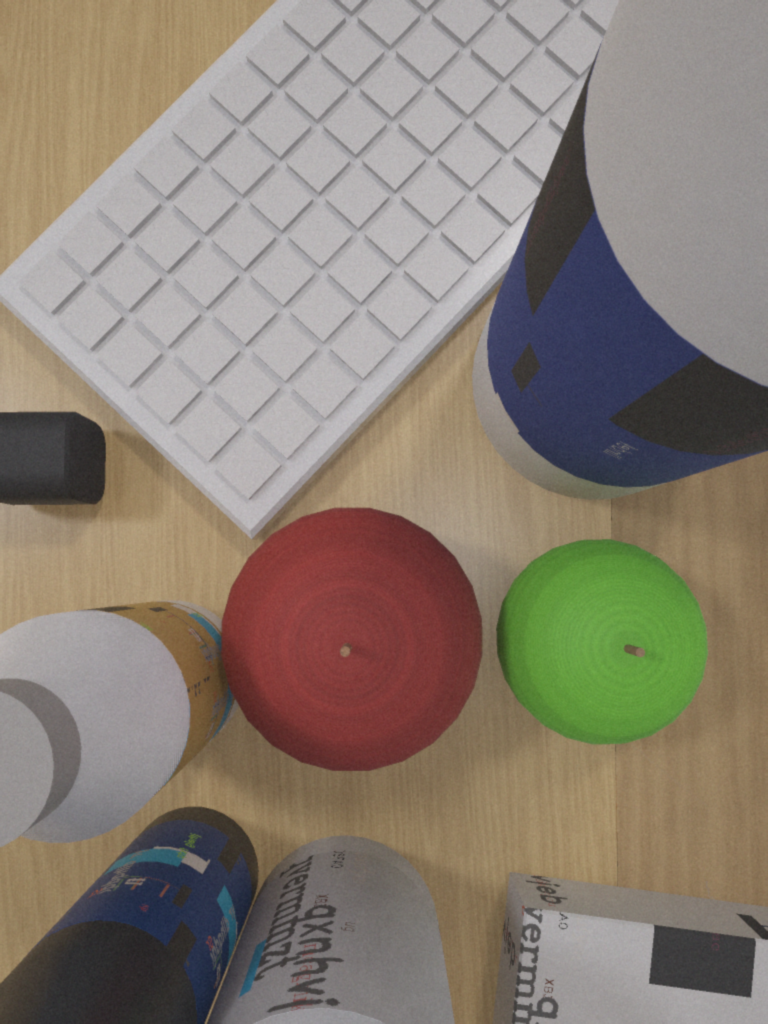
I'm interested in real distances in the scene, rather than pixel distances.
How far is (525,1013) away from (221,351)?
233 millimetres

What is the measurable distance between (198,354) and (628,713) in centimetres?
18.0

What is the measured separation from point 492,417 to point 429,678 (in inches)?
3.76

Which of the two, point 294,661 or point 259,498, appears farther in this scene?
point 259,498

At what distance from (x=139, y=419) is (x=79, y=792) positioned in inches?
5.51

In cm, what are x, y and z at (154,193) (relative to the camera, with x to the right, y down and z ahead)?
(-8.2, -11.3, 26.9)

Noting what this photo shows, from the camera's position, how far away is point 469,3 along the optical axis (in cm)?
27.2

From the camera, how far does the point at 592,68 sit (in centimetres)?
12.6

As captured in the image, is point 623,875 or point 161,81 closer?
point 623,875

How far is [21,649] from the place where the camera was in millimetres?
168

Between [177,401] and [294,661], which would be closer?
[294,661]

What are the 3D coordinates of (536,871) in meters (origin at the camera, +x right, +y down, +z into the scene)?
(0.053, 0.126, 0.265)

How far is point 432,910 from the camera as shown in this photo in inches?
9.80

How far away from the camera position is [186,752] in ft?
0.647

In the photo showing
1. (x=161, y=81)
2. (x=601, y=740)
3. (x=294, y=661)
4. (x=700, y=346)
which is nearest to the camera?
(x=700, y=346)

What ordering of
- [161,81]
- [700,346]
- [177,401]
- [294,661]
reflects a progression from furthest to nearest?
[161,81] → [177,401] → [294,661] → [700,346]

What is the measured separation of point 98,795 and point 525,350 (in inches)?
5.61

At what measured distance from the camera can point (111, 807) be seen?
0.556 feet

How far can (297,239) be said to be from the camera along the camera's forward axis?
26.5 centimetres

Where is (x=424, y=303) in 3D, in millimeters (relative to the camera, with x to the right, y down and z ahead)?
(14, -72, 263)

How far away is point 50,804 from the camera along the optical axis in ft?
0.470

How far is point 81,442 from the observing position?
253 mm

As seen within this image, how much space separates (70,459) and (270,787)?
13.1 cm
